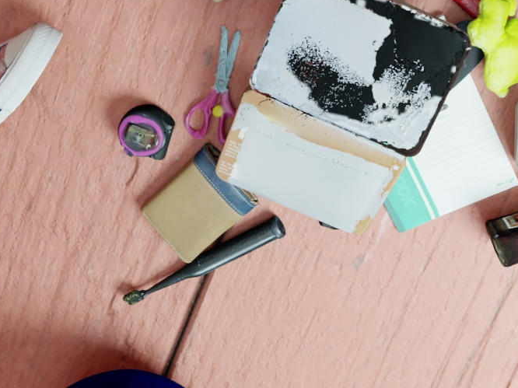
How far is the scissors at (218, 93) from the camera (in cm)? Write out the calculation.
Edge pixels: (240, 32), (198, 139)
Real span parallel to the image plane: about 12.7 cm
Span in pixels = sqrt((240 - 198)^2 + (139 - 32)^2) = 115 px
Focal length: about 710 px
Depth = focal length * real span / span in pixels = 710 * 12.7 / 115 = 78.4 cm
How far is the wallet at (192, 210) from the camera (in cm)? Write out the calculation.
Edge pixels: (144, 217), (219, 152)
Real span parallel to the image plane: about 11.3 cm
Span in pixels = sqrt((219 - 144)^2 + (217 - 152)^2) = 99 px
Depth = focal length * real span / span in pixels = 710 * 11.3 / 99 = 81.0 cm
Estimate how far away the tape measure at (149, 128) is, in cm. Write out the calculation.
Edge pixels: (117, 131), (173, 131)
Real span parallel to the image plane: about 6.1 cm
Span in pixels = 173 - 117 = 56 px
Depth = focal length * real span / span in pixels = 710 * 6.1 / 56 = 77.3 cm
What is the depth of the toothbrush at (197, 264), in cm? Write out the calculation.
Edge pixels: (126, 302), (283, 223)
Real span parallel to the image plane: about 20.5 cm
Span in pixels = sqrt((283 - 126)^2 + (302 - 223)^2) = 176 px
Depth = focal length * real span / span in pixels = 710 * 20.5 / 176 = 82.7 cm
